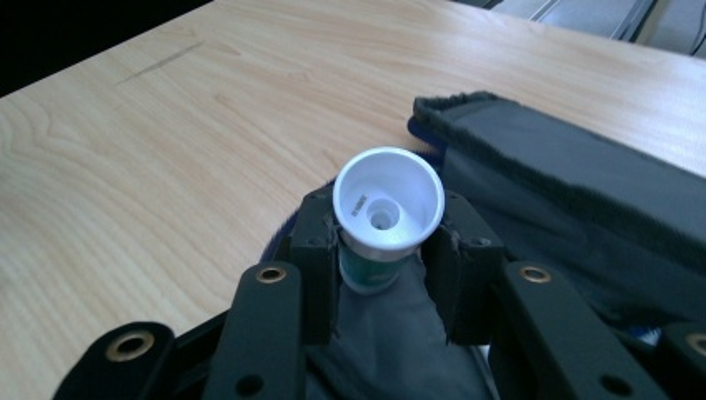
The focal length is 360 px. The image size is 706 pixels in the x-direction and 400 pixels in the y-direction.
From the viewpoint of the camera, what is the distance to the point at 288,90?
0.287m

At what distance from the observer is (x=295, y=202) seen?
213 mm

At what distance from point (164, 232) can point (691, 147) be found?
0.318 meters

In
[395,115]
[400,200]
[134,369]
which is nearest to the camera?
[134,369]

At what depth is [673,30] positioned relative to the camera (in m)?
1.275

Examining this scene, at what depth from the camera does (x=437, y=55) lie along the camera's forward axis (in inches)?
11.98

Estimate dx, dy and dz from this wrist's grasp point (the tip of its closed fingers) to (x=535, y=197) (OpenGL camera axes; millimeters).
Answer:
(70, 7, -42)

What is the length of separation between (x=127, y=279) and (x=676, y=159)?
0.318 meters

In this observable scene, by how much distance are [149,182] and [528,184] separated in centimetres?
22.1

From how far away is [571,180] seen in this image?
143 millimetres

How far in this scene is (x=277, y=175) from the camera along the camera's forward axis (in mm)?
228

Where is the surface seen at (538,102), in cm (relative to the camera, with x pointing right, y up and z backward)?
(13.2, 6.9, -25.6)

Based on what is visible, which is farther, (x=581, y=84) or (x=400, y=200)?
(x=581, y=84)

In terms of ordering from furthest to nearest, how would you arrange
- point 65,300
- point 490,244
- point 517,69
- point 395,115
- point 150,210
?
point 517,69 → point 395,115 → point 150,210 → point 65,300 → point 490,244

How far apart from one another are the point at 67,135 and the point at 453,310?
31.4cm

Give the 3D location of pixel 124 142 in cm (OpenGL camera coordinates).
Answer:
(-16.6, 4.1, -26.1)

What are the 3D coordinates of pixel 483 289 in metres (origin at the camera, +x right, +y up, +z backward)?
(0.028, -0.019, -0.076)

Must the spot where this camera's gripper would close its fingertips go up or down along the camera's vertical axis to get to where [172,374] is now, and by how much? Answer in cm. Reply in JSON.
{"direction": "down", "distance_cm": 2.2}

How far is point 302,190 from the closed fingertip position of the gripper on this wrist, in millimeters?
114

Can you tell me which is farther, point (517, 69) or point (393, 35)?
point (393, 35)

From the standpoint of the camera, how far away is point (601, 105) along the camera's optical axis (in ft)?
0.816

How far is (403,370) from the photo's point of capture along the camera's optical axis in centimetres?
14.1

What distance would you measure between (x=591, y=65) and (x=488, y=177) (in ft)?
0.633

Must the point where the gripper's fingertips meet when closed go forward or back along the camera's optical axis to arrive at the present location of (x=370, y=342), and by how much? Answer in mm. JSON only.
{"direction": "forward", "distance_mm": 35}

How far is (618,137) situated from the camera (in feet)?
0.748

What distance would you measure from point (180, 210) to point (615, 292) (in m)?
0.222

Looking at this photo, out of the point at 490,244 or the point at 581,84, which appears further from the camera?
the point at 581,84
